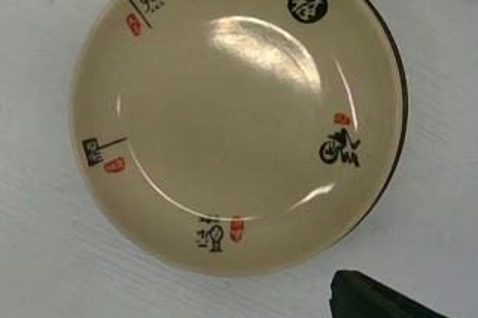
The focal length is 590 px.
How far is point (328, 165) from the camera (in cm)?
26.9
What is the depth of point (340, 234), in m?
0.263
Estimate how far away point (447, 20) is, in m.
0.280
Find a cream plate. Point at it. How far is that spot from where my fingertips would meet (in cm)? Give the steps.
Where the fingertips would meet: at (152, 286), depth ~ 14.9 cm
Cream plate: at (237, 100), depth ~ 27.5 cm
Forward = object depth - fingertip depth = 27.5 - 14.9 = 12.6 cm
Right of the fingertips ~ 3.8 cm
Down from the fingertips ~ -6.7 cm
Distance = sqrt(forward**2 + right**2 + down**2) = sqrt(12.6**2 + 3.8**2 + (-6.7)**2) = 14.8 cm
